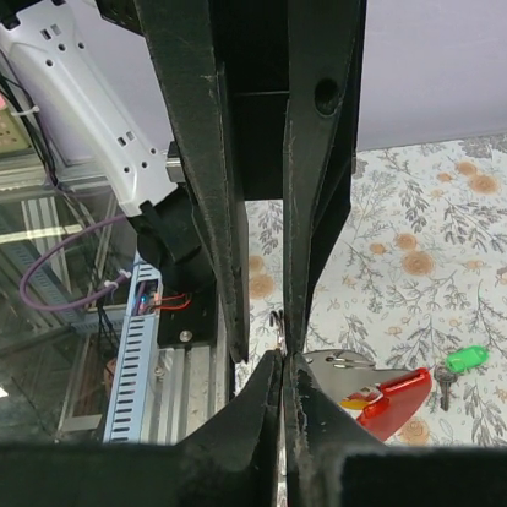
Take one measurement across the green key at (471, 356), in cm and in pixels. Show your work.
Physical size ≈ 4.8 cm
Edges: (447, 366), (487, 350)
Apparent size = √((487 - 447)² + (366 - 350)²) = 43 px
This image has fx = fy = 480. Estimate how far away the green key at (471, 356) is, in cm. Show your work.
Distance from the camera = focal length · physical size / apparent size = 480 · 4.8 / 43 = 53.6 cm
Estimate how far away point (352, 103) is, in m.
0.168
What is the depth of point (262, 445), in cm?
7.8
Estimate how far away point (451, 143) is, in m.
0.743
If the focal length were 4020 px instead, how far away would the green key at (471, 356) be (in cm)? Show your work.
Distance from the camera = focal length · physical size / apparent size = 4020 · 4.8 / 43 = 448.7 cm
